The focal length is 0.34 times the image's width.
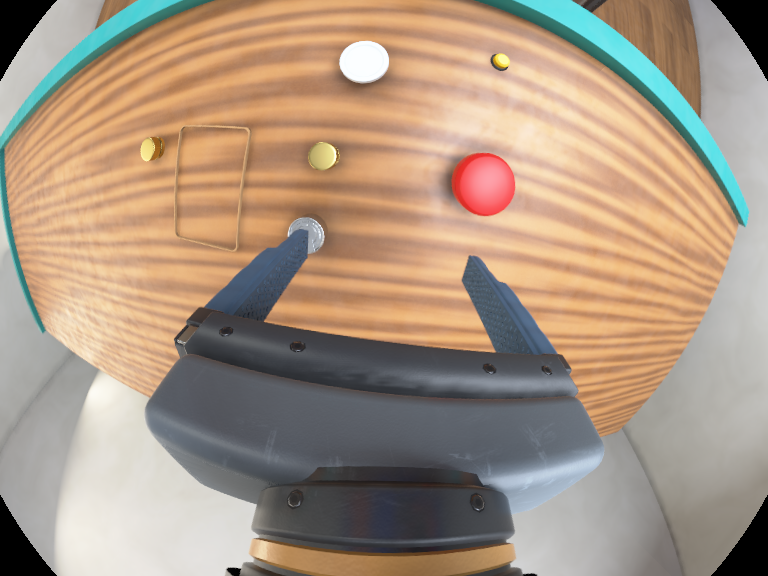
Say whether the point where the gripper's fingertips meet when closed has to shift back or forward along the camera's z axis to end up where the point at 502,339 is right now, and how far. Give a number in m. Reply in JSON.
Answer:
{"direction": "back", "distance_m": 0.075}

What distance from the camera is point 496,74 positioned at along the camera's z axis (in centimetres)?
22.8

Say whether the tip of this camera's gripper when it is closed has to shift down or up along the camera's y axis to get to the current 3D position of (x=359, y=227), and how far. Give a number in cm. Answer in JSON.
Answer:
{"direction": "up", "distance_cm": 5.2}

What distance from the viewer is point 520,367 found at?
0.252 ft

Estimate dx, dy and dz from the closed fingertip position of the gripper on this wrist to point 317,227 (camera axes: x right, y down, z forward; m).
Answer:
(-0.085, -0.048, 0.103)

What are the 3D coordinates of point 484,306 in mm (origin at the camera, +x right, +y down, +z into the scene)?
(66, 12, 163)

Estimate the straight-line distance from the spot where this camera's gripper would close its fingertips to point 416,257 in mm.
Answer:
151

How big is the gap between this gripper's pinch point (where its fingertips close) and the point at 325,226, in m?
0.150

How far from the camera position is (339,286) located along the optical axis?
1.225ft

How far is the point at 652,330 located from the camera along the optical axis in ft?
1.394

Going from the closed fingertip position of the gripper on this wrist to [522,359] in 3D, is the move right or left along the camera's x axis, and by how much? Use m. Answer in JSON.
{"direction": "right", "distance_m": 0.045}

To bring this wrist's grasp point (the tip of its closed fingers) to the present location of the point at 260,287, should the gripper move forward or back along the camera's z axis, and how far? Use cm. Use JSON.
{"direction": "back", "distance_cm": 8.6}

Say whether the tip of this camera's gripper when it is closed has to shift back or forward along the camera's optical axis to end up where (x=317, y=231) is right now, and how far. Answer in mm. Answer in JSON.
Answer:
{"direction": "forward", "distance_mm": 106}

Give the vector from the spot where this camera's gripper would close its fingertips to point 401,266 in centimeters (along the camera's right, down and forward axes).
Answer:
(2.1, -0.3, 15.1)

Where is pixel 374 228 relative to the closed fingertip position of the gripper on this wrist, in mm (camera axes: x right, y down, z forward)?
(-15, -51, 126)

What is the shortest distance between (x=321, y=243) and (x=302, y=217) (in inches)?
1.61

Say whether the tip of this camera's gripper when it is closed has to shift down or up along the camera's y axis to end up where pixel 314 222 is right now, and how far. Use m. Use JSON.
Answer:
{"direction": "up", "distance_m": 0.054}

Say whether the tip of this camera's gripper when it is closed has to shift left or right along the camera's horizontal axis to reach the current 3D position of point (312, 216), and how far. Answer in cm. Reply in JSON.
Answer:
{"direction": "left", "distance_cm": 9.2}

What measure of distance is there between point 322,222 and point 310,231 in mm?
19
